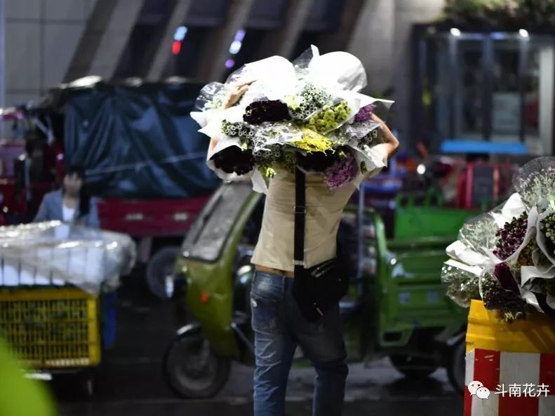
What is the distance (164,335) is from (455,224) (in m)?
3.35

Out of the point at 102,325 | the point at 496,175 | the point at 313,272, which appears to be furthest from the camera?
the point at 496,175

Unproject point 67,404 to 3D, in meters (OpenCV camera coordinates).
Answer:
(-1.44, 1.34, 8.07)

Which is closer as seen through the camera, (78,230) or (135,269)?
(78,230)

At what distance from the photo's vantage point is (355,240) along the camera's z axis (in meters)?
8.20

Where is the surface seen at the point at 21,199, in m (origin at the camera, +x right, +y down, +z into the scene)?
(-2.97, -0.10, 13.67)

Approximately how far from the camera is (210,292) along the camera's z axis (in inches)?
311

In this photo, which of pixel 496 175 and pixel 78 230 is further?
pixel 496 175

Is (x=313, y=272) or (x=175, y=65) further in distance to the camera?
(x=175, y=65)

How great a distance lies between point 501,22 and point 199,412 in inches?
790

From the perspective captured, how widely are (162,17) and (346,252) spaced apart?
20.5m

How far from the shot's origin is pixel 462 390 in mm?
7876

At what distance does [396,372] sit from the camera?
898 cm

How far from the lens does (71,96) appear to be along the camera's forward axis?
15.2 metres

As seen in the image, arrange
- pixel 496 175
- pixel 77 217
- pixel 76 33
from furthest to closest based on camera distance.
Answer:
pixel 76 33, pixel 496 175, pixel 77 217

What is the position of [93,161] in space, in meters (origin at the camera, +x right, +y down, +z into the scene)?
(-2.33, -0.59, 14.97)

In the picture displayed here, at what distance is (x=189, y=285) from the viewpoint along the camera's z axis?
320 inches

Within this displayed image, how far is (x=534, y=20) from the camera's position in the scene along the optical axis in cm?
2601

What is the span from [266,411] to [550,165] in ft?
5.70

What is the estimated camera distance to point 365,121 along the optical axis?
5372mm

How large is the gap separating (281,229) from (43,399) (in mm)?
3298

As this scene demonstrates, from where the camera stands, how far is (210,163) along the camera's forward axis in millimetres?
5418

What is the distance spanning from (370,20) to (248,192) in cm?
2169
